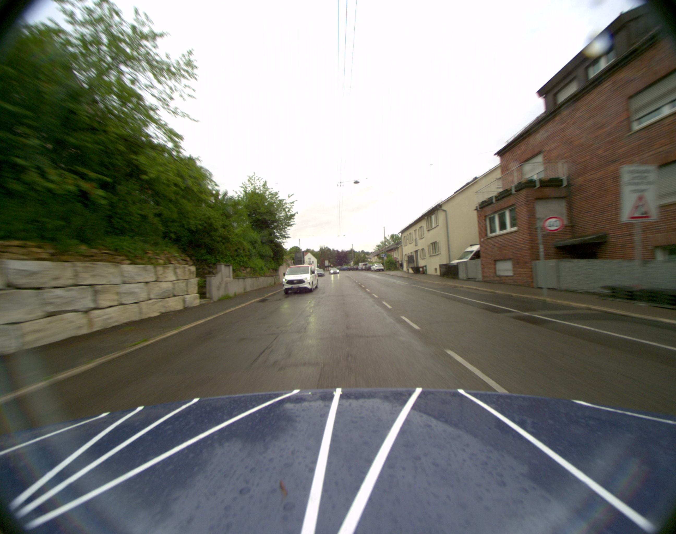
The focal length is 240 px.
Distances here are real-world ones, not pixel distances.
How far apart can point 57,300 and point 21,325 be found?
2.71ft

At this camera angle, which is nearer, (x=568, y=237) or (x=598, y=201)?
(x=598, y=201)

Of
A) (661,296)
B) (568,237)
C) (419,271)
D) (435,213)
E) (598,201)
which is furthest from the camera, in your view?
(419,271)

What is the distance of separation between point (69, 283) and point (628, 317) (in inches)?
583

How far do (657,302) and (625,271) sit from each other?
4.78 ft

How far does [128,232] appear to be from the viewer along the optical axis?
9597mm

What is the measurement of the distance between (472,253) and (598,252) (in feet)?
33.8

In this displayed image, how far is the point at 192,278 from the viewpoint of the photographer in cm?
1138

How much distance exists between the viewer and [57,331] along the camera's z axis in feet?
19.1

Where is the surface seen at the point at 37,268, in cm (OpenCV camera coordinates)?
(-728, -2, 572)

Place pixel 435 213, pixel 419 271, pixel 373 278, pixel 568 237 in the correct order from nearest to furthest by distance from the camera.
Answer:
1. pixel 568 237
2. pixel 435 213
3. pixel 373 278
4. pixel 419 271

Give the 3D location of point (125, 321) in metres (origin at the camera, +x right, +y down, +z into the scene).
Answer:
(-6.86, 1.67, 7.60)

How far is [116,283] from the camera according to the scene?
7657 millimetres

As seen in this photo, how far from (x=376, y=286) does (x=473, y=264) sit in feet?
22.0

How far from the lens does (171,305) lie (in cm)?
972

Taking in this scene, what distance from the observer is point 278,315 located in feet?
29.8

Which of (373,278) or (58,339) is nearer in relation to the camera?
(58,339)

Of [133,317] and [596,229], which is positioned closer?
[133,317]

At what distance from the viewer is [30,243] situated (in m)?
6.19

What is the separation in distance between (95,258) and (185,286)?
3502 millimetres

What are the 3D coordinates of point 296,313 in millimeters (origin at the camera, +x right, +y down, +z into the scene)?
(-1636, 1691, 9116)

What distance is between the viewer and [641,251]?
861cm

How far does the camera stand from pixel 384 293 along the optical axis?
13.6m
